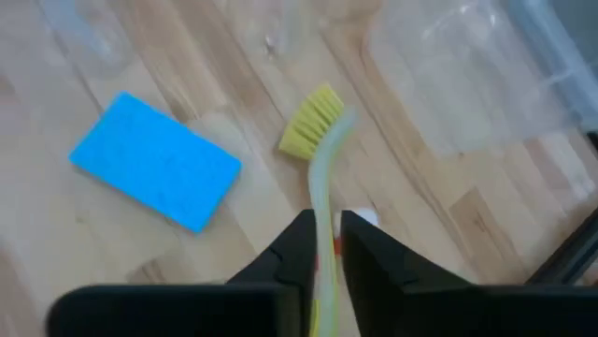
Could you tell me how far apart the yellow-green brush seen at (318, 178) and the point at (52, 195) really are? around 209mm
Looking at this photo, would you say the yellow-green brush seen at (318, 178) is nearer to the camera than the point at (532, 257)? yep
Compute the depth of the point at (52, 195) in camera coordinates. around 230mm
